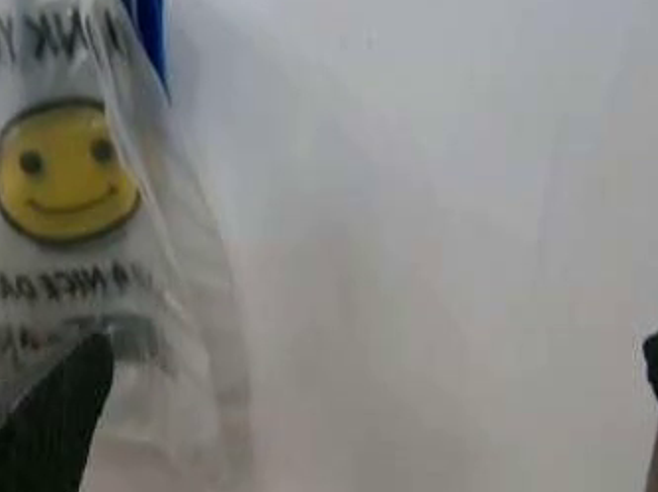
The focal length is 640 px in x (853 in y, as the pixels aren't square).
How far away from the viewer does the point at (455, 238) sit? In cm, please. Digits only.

58.5

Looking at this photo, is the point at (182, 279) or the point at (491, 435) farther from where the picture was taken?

point at (491, 435)

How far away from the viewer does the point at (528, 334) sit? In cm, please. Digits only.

60.8

